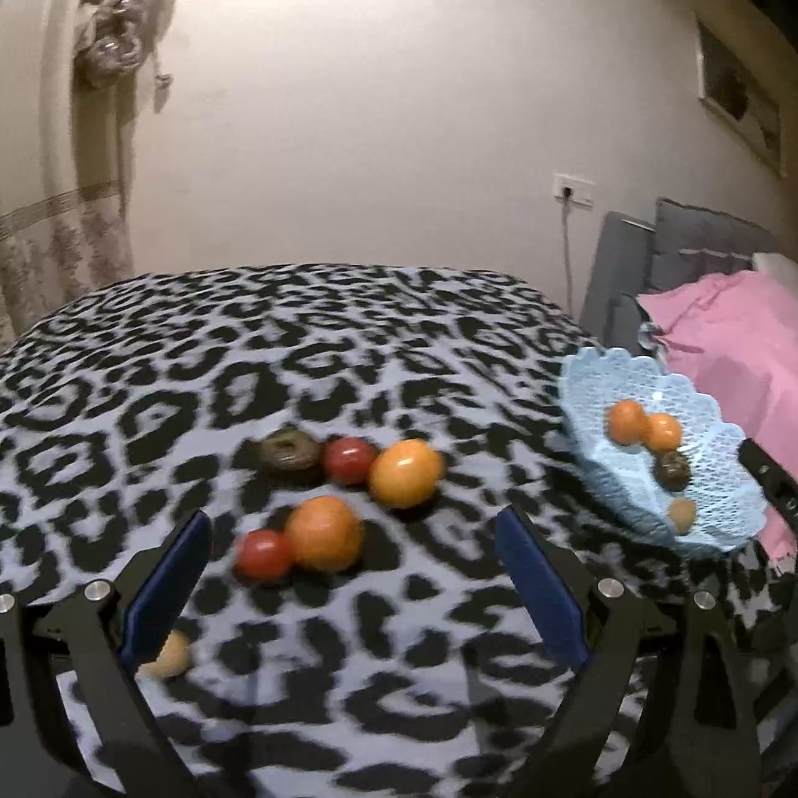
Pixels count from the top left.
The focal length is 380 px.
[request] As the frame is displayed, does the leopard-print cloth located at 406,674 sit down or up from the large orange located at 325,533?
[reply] down
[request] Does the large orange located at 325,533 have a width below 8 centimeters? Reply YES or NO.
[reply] YES
